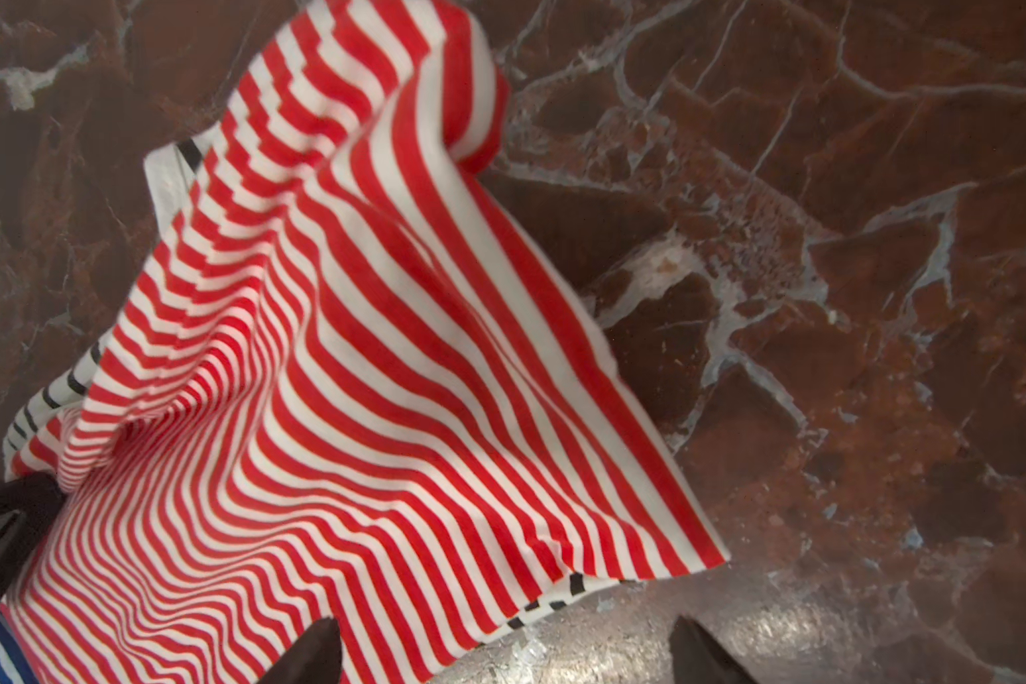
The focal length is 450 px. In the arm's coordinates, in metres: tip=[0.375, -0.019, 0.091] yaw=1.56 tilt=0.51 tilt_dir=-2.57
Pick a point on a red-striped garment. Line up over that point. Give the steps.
Red-striped garment: at (274, 515)
Going straight down, the gripper lands at: (552, 540)
Error right in the picture ~ -0.104 m
Error up in the picture ~ 0.000 m
Picture right, in the arm's axes = (cos(yaw), sin(yaw)) = (cos(1.56), sin(1.56)) = (0.011, 1.000)
Picture up, in the arm's axes = (-sin(yaw), cos(yaw)) = (-1.000, 0.011)
Move = error right * picture right + error up * picture up = -0.104 * (0.011, 1.000) + 0.000 * (-1.000, 0.011) = (-0.001, -0.104) m
Target = tip + move = (0.375, -0.019) + (-0.001, -0.104) = (0.374, -0.123) m
Length of the move = sqrt((-0.001)**2 + (-0.104)**2) = 0.104 m
Lined up before moving (within 0.02 m)? 0.104 >= 0.02, so no
